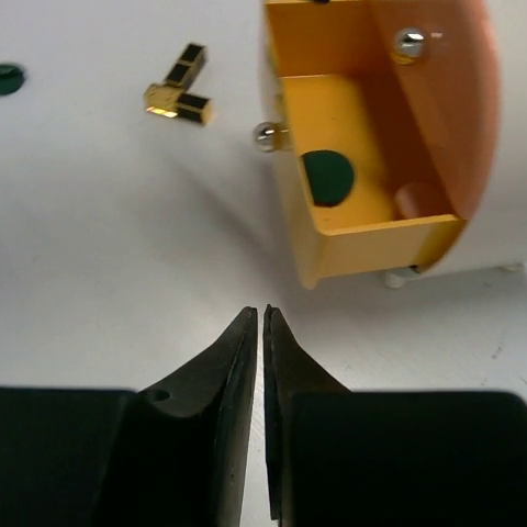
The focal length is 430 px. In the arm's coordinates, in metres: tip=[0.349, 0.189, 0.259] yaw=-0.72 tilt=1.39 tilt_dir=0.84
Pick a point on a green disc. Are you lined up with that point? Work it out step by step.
Green disc: pixel (328, 169)
Where the gripper would land if lowered straight down: (252, 428)
Offset right in the picture ≈ 0.054 m
Offset up in the picture ≈ 0.182 m
Picture right, in the arm's axes = (cos(yaw), sin(yaw)) = (cos(-0.72), sin(-0.72)) = (0.752, -0.659)
Picture up, in the arm's axes = (-sin(yaw), cos(yaw)) = (0.659, 0.752)
Move = offset right × picture right + offset up × picture up = 0.054 × (0.752, -0.659) + 0.182 × (0.659, 0.752) = (0.161, 0.101) m
Target = tip + move = (0.349, 0.189) + (0.161, 0.101) = (0.510, 0.290) m
Length of the move = √(0.161² + 0.101²) = 0.190 m
Lined up (within 0.02 m)? 0.190 ≥ 0.02, so no
